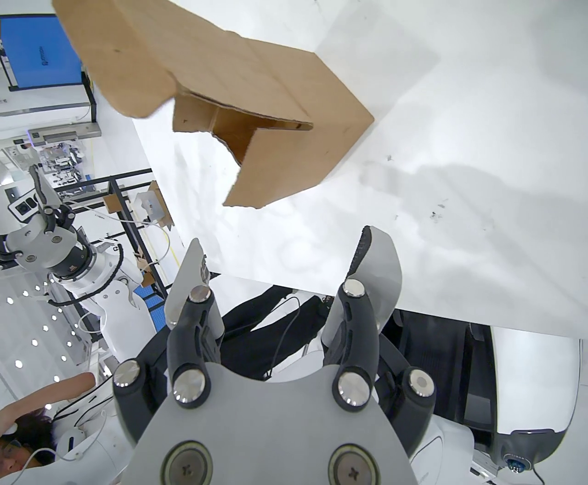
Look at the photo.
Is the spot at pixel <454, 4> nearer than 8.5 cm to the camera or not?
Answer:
no
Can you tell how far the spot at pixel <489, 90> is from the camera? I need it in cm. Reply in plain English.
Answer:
The spot at pixel <489, 90> sits 11.4 cm from the camera.
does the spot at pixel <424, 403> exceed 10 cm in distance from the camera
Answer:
no
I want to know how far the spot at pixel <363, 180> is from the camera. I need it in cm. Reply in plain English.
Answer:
The depth of the spot at pixel <363, 180> is 19.1 cm.
